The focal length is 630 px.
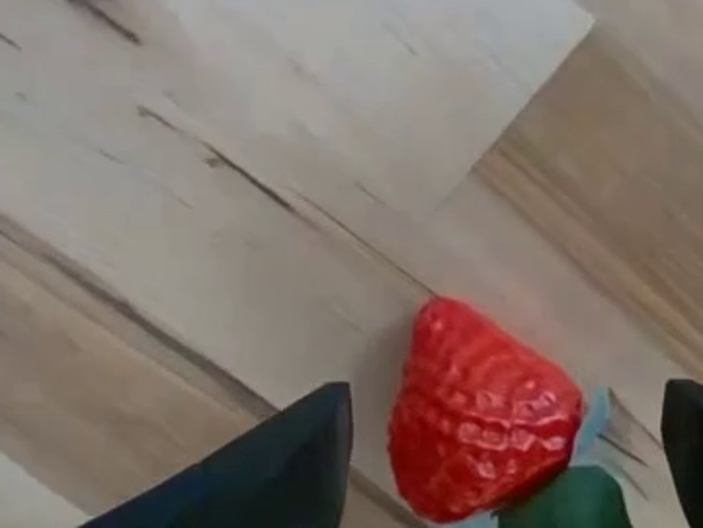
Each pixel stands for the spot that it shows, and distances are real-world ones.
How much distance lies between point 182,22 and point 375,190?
0.135 feet

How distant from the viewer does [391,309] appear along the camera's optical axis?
4.43 inches

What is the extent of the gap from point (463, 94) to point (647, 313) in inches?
1.92

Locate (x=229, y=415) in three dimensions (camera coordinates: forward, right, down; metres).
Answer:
(0.123, -0.022, 0.029)

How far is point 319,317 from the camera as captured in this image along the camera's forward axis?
115 mm

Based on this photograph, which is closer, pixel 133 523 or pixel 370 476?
pixel 133 523

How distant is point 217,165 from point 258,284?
2.1 cm

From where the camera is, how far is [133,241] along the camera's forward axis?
120 mm

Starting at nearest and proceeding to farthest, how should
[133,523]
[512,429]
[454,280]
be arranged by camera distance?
[133,523] → [512,429] → [454,280]

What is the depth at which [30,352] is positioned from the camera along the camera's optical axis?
0.13m

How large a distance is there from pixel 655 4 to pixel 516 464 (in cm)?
7.4

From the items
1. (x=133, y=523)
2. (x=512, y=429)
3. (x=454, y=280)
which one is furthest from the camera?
(x=454, y=280)

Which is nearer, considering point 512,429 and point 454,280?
point 512,429

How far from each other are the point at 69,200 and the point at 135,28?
32mm

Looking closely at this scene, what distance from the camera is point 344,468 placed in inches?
3.94

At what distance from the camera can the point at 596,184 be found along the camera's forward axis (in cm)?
10.2

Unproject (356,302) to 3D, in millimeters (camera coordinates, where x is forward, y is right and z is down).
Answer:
(114, 1, 7)

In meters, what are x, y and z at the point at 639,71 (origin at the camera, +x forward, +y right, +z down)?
(0.097, 0.046, -0.031)

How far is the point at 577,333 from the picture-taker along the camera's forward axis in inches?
4.20

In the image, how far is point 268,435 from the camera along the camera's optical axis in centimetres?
8.6

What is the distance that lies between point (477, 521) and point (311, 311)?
46mm

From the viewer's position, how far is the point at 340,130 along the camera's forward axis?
0.356 feet

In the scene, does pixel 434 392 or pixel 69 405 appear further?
pixel 69 405
